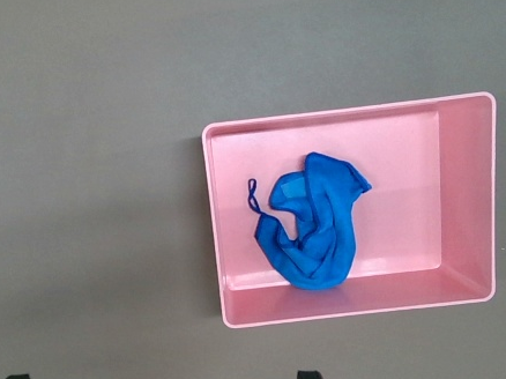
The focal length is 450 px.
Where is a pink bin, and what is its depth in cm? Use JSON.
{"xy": [463, 205], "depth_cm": 55.4}
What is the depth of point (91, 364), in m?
0.654
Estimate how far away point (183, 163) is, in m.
0.598
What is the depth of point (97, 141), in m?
0.595
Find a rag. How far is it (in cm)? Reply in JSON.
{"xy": [313, 229], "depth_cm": 58.6}
